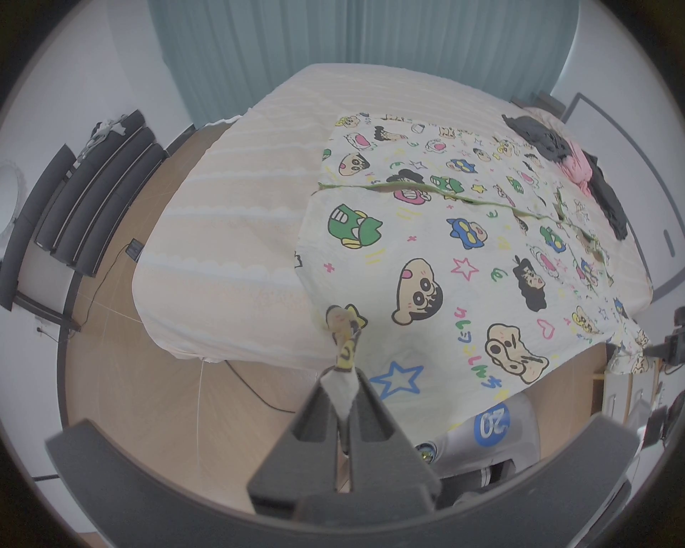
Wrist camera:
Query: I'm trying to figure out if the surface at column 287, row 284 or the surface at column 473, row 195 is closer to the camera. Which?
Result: It looks like the surface at column 287, row 284 is nearer.
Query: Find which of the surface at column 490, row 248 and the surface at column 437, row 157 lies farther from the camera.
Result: My answer is the surface at column 437, row 157.
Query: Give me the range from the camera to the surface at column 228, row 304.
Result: Its depth is about 6.1 inches.
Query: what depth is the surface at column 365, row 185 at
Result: About 7.8 inches from the camera.
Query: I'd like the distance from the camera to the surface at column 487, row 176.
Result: Maybe 8.9 inches.
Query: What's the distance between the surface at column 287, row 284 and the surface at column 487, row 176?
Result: The distance is about 13.1 inches.
